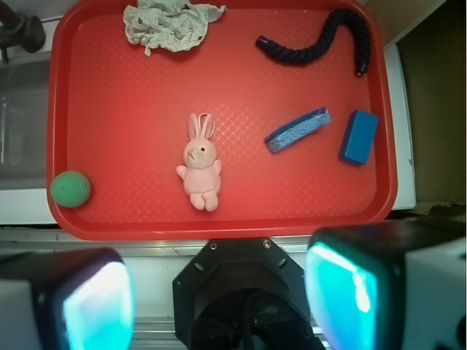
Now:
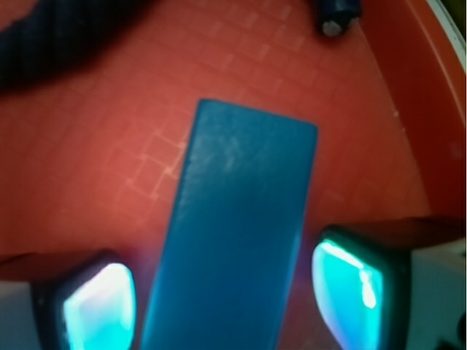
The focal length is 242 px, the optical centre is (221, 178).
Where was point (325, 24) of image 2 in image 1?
[357, 73]
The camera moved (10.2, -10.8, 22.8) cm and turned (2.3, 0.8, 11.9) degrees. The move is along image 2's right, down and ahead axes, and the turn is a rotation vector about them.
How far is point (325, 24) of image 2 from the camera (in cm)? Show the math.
In image 1: (357, 73)
Lens distortion: too large to triangulate
Depth by eye ≈ 7.0 cm
